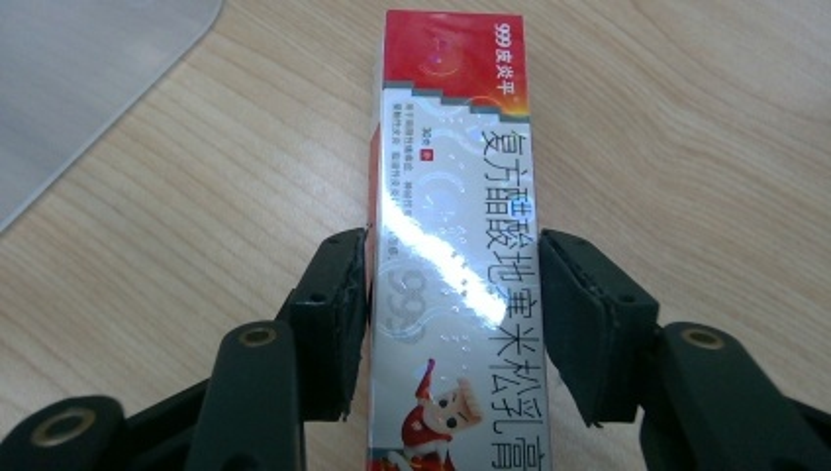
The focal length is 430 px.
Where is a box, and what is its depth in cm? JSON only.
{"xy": [459, 395], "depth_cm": 8.4}
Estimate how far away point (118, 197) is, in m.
0.127
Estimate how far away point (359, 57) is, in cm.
14.3
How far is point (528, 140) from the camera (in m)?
0.097
